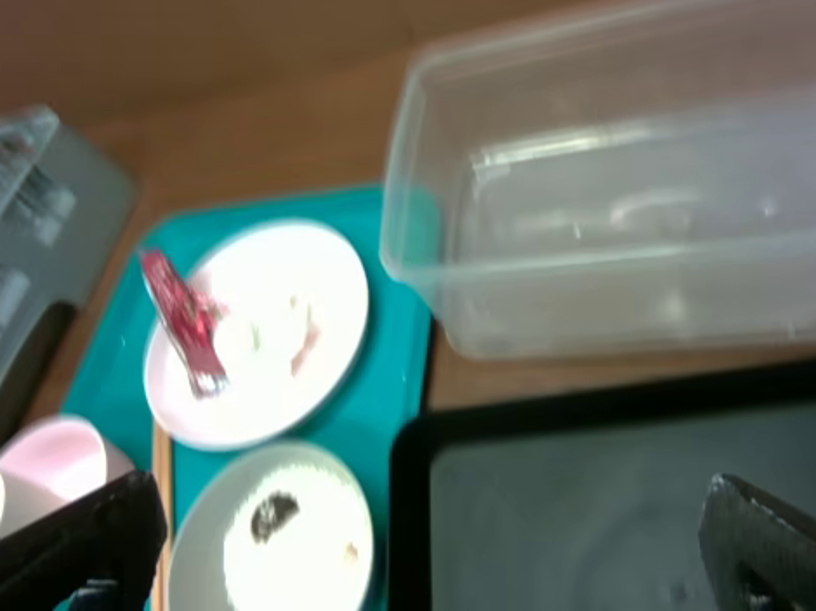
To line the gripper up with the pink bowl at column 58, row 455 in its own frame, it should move 0.272 meters to the left and 0.203 meters down.
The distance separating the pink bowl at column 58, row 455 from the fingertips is 0.419 meters.
